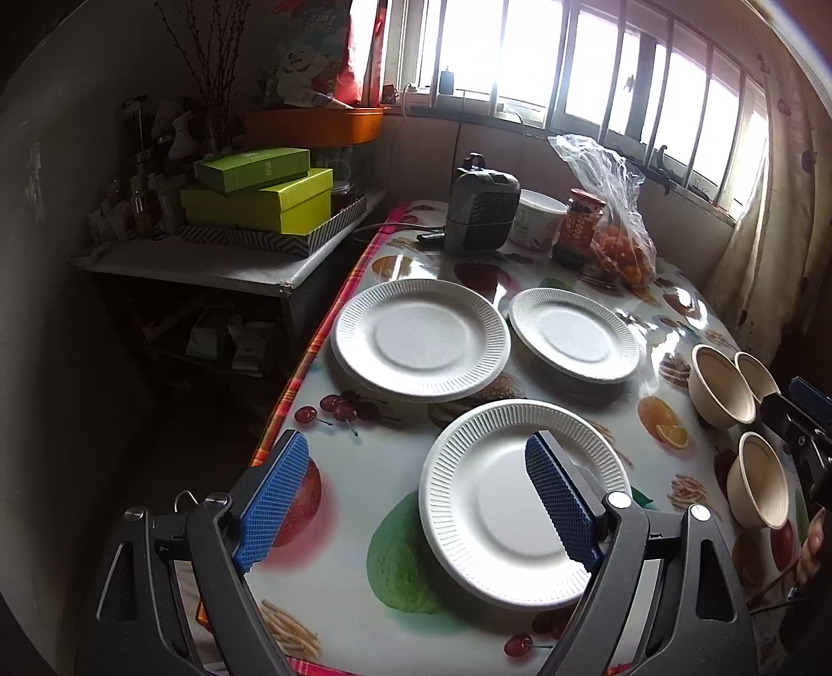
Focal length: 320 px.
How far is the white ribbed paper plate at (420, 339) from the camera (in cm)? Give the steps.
Physical size ≈ 17.3 cm
Edges: (339, 315), (505, 363)
Size in the image = √((505 - 339)² + (363 - 315)²) = 173 px
Distance = focal length × physical size / size in the image = 320 × 17.3 / 173 = 32.0 cm
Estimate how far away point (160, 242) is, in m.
0.498
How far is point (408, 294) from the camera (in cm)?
36.8
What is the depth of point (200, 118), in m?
0.502
